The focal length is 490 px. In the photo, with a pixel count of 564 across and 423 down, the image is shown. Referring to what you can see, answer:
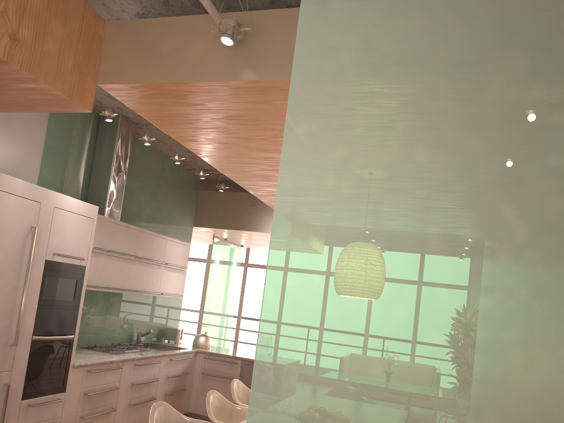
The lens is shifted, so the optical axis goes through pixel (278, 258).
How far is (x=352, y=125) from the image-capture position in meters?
1.29

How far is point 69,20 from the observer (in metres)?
2.66

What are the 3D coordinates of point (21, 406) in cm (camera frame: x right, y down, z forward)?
(-195, 112, 368)

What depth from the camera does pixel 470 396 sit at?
113 cm

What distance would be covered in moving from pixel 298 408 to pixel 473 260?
0.57 m

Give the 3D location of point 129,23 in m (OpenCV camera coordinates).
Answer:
(-0.88, -1.40, 2.89)

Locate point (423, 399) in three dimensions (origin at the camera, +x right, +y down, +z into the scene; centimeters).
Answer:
(34, 34, 116)

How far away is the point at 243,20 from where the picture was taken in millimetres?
2654

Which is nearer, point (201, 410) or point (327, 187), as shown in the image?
point (327, 187)

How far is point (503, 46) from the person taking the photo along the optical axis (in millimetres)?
1200

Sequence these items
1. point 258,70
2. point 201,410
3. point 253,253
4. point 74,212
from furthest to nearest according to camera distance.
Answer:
1. point 253,253
2. point 201,410
3. point 74,212
4. point 258,70

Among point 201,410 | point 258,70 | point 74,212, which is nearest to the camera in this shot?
point 258,70

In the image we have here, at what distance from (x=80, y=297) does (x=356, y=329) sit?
351 cm

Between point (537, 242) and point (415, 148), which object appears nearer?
point (537, 242)

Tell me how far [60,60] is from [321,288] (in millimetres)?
2197

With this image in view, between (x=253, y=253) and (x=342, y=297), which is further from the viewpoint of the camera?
(x=253, y=253)

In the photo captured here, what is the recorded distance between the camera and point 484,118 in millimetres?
1193

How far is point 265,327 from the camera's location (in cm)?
130

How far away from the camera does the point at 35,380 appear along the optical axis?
149 inches

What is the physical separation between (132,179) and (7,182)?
8.28ft

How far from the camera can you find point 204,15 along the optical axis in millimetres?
2735

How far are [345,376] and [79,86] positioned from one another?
7.86 feet

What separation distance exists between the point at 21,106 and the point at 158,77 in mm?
900
